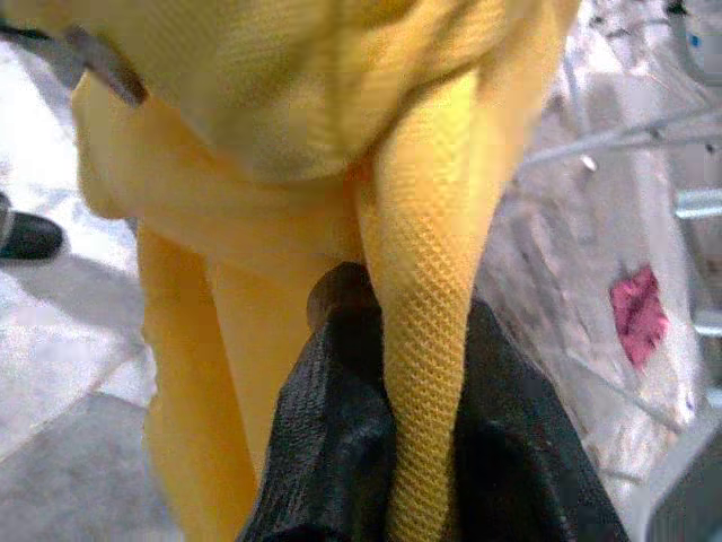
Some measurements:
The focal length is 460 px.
### Check if point (577, 147) is closer to camera than point (483, 402).
(a) Yes
(b) No
(b)

### Please report the distance between the lens and point (546, 218).
(a) 251.6 centimetres
(b) 117.5 centimetres
(c) 54.8 centimetres
(b)

### What is the depth value of point (43, 273)?
(a) 100.7 centimetres
(b) 68.6 centimetres
(c) 31.8 centimetres
(d) 46.7 centimetres
(b)

### how far away is point (96, 443) from the camera in this shot
(a) 173.3 centimetres
(b) 72.7 centimetres
(c) 47.1 centimetres
(d) 112.3 centimetres
(b)

### Let me know the depth of point (309, 445).
(a) 3.7 centimetres
(b) 5.3 centimetres
(c) 7.7 centimetres
(d) 2.6 centimetres
(b)

### How far into the scene is point (55, 226), counting from the camera?
(a) 15.9 centimetres
(b) 68.9 centimetres
(c) 143.5 centimetres
(d) 33.1 centimetres
(b)

